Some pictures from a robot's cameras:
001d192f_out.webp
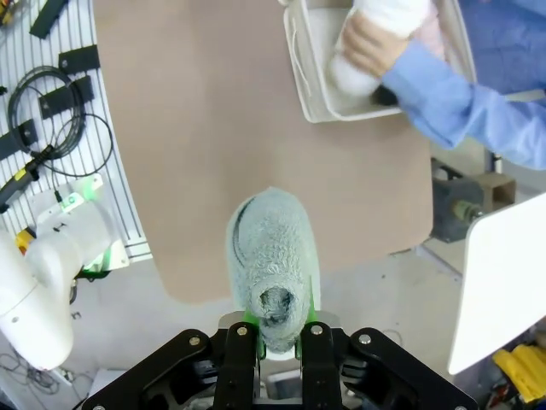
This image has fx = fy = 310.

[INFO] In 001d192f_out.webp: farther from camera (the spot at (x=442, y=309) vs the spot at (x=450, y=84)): The spot at (x=442, y=309).
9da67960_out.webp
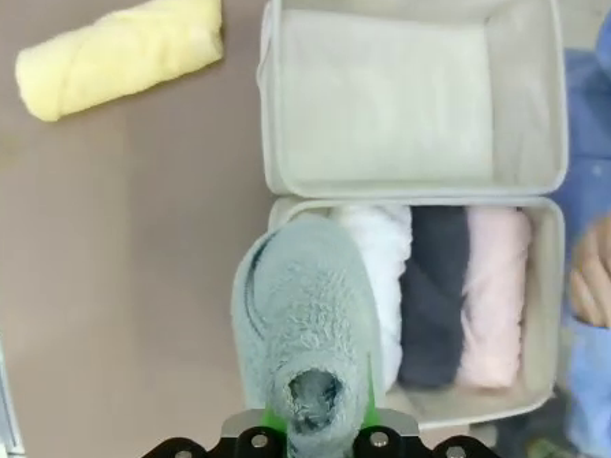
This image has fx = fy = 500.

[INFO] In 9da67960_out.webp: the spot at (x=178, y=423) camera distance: 55.9 centimetres.
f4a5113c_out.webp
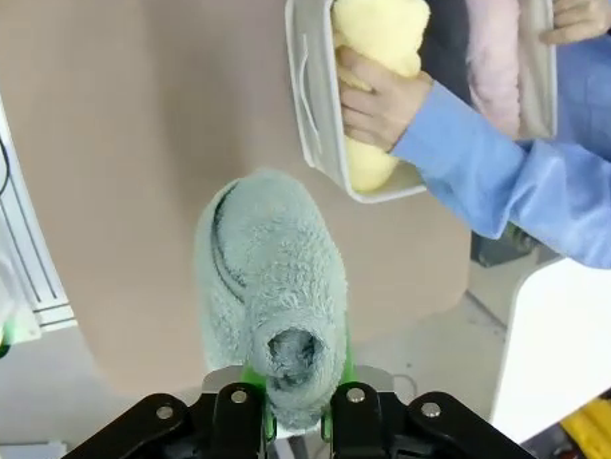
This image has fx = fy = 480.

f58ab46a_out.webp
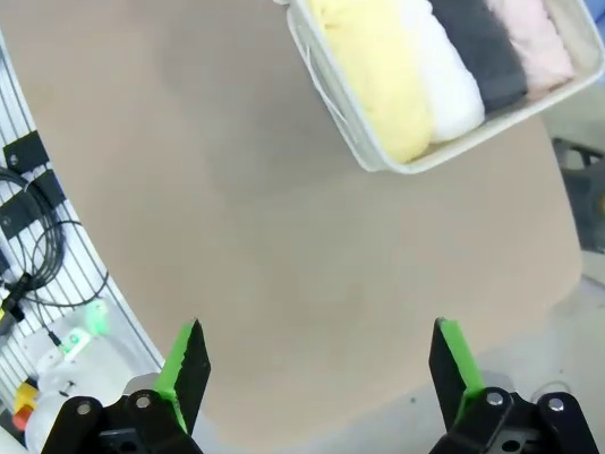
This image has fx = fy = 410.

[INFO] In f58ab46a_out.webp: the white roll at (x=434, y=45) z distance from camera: 37.0 centimetres.
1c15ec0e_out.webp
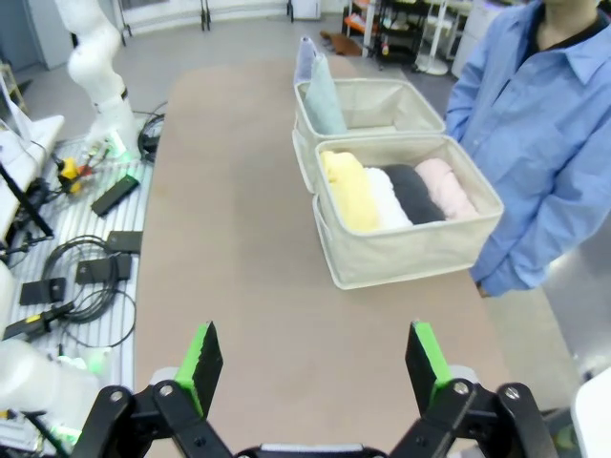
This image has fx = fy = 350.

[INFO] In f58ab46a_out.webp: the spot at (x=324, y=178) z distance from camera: 47.7 centimetres.
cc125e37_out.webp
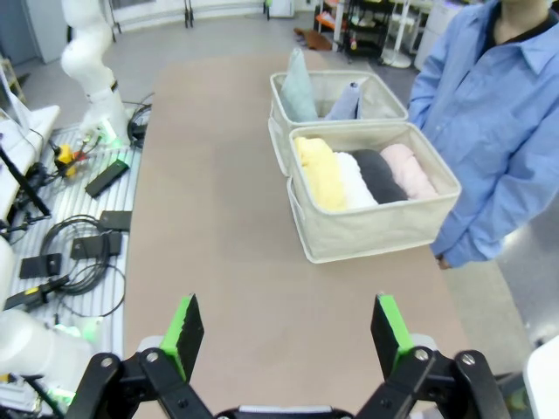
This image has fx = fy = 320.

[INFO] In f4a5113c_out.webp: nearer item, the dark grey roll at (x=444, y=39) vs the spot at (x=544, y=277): The dark grey roll at (x=444, y=39).
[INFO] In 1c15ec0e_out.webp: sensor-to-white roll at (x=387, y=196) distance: 59.3 centimetres.
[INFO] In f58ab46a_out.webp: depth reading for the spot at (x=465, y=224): 49.9 centimetres.
